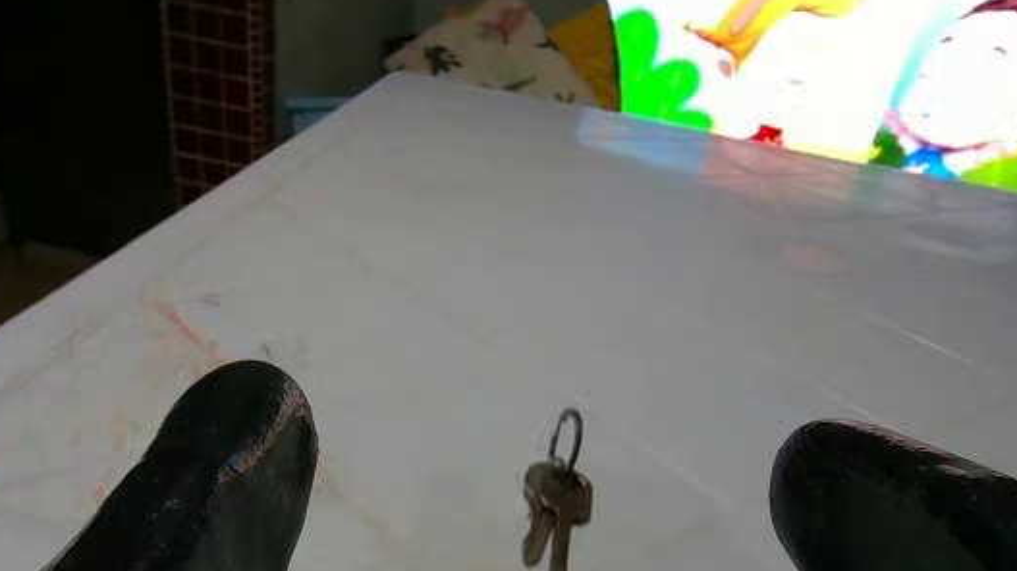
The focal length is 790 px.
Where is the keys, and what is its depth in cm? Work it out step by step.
Position in the image: (552, 498)
Endpoints: (523, 497), (590, 499)
Apparent size = sqrt((590 - 523)^2 + (499 - 497)^2) = 67 px
Physical size: about 2.5 cm
Depth = focal length * physical size / apparent size = 790 * 2.5 / 67 = 29.5 cm
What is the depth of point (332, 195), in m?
0.516
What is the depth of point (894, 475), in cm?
8.3
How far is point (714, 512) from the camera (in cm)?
28.9
